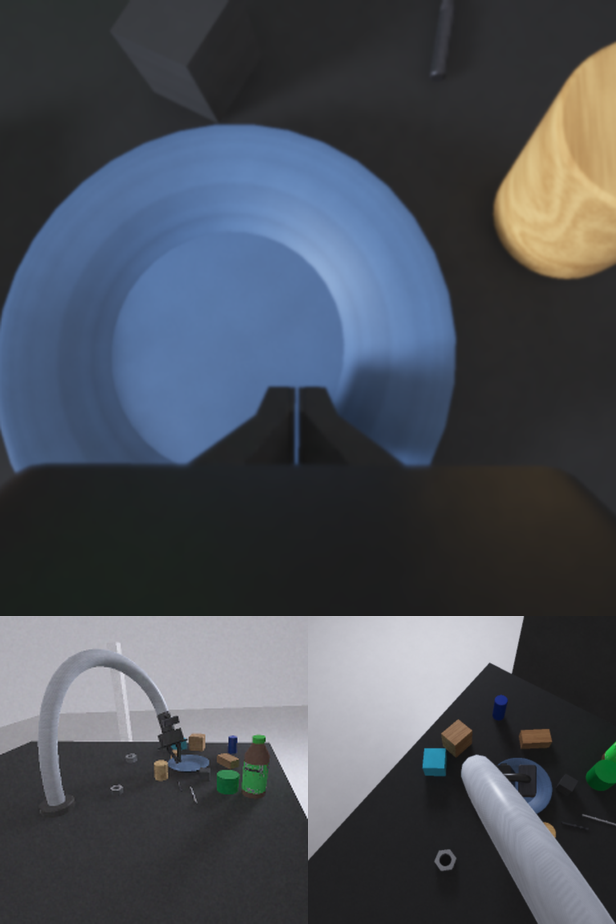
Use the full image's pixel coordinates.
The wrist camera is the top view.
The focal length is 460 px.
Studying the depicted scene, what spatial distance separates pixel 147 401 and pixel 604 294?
14.9 cm

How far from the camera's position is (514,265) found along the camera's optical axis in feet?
0.482

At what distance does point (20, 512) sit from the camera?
0.048 m

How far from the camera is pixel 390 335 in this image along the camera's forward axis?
13.7 centimetres

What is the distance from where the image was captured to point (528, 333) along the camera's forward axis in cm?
14.3

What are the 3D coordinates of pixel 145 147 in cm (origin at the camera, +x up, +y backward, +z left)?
(5.4, -15.2, 5.4)

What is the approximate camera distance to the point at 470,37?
163 millimetres

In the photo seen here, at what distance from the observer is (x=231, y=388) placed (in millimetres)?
148

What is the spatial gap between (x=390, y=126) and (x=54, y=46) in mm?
143

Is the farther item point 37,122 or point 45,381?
point 37,122

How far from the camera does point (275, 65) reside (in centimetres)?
17.2

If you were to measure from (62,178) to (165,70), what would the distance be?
0.200 feet

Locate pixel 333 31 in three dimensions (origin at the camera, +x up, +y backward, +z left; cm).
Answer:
(10.3, -17.1, -0.9)

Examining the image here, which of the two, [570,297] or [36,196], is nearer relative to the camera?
[570,297]

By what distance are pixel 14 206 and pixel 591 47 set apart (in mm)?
216

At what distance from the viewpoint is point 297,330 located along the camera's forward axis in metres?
0.149
